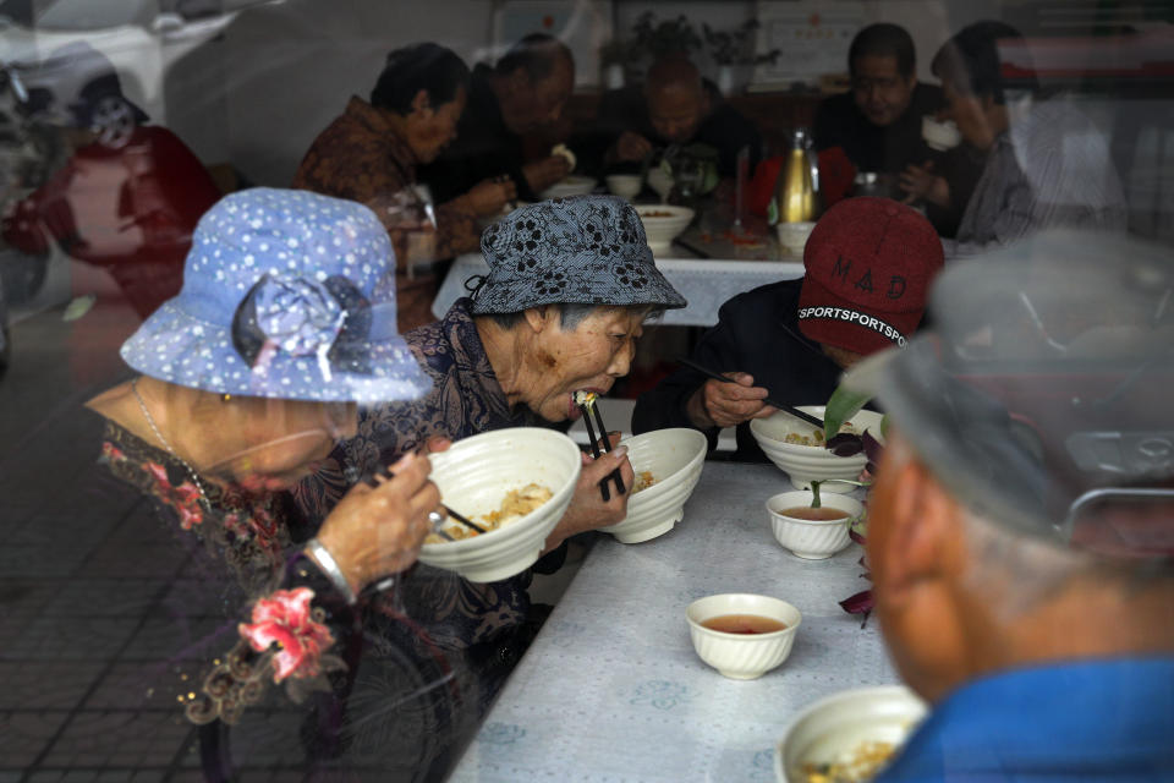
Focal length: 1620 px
The true width of the red baseball cap @ <867, 274> is 19 cm.
The z-distance from the camera to the white ceramic bowl @ <487, 489> is 155 cm.
The estimated width of the white ceramic bowl @ <487, 489> is 16 cm.
From the red baseball cap @ <867, 274> to the chopsticks @ <766, 400> it is 23 cm.
The blue floral bucket hat @ <283, 306> lies at a distance from the white ceramic bowl @ <487, 489> of about 31 cm.
The camera sees the red baseball cap @ <867, 274> at a depth of 197 cm.
